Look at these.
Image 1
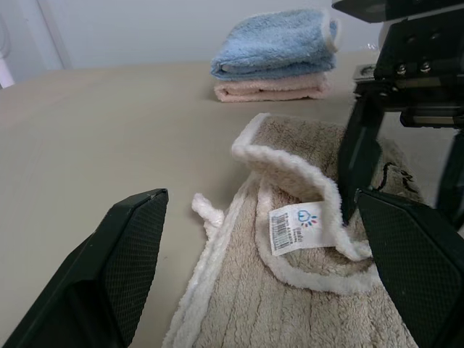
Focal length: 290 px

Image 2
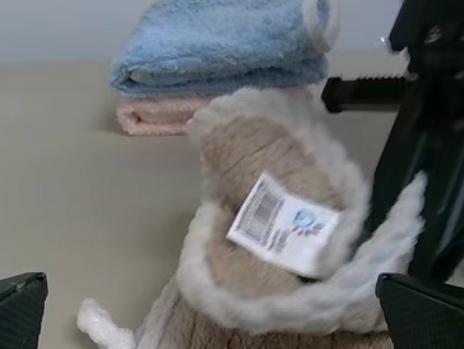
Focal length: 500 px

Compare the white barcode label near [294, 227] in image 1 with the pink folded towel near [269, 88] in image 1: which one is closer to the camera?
The white barcode label.
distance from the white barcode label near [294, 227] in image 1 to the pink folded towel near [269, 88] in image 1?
27.6 cm.
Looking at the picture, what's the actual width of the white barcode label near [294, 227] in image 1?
2.7 cm.
